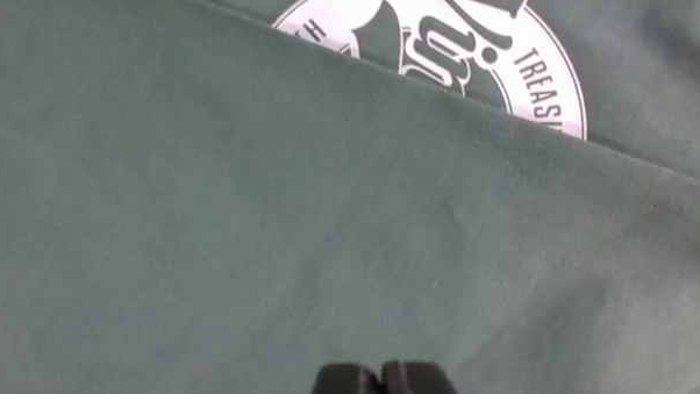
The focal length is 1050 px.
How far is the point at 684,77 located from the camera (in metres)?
0.246

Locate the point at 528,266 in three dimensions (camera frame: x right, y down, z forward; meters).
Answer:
(0.040, 0.016, 0.238)

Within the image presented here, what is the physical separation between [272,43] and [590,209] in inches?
3.34

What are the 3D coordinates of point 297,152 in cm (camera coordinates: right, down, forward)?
(-1.2, -1.0, 24.7)

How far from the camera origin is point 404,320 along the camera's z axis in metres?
0.237

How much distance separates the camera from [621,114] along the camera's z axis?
244 mm

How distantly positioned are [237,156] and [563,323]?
0.084 metres

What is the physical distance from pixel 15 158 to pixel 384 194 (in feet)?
0.291

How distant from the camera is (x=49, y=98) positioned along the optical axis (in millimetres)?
255

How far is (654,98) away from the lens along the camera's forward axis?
0.803 ft

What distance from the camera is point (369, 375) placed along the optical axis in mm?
111

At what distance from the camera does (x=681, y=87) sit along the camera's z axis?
0.245 m

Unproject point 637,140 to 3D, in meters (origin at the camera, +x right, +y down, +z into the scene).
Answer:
(0.066, -0.013, 0.243)

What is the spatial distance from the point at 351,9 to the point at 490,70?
0.121ft

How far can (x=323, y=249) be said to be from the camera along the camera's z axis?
242mm

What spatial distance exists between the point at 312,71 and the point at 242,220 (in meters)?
0.040

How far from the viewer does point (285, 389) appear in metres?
0.237
